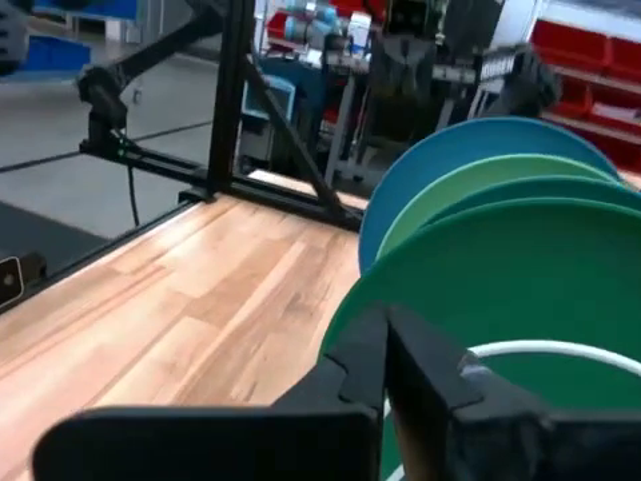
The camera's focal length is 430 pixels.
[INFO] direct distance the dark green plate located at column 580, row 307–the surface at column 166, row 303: 0.392 m.
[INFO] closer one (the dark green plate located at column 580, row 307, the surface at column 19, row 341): The dark green plate located at column 580, row 307.
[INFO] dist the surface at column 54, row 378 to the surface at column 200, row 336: 0.126 m.
